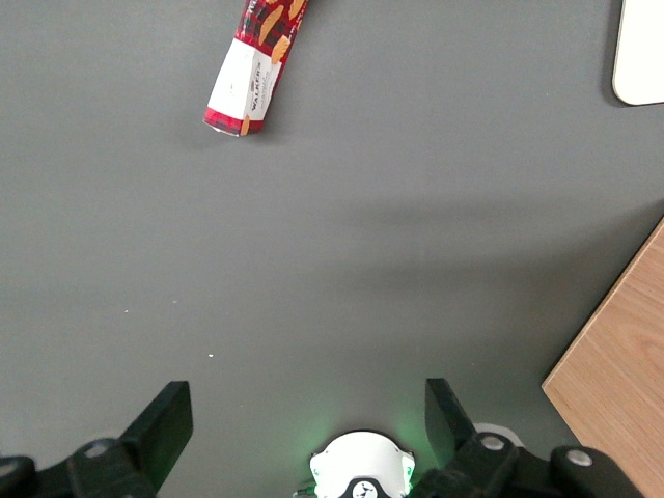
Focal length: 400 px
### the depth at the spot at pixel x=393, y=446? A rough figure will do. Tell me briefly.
About 709 mm.

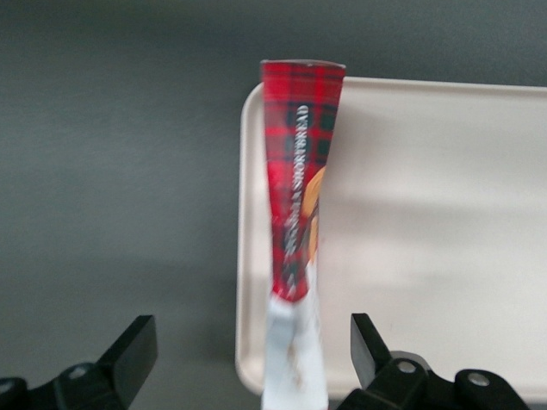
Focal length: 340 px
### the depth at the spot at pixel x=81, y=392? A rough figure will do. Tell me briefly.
About 93 mm.

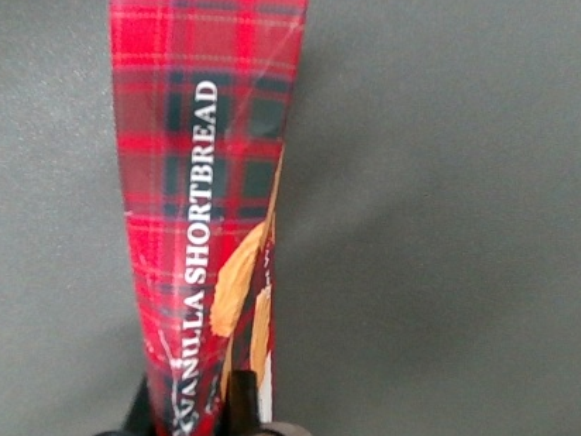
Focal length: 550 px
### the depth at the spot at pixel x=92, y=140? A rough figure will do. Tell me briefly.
About 204 mm.

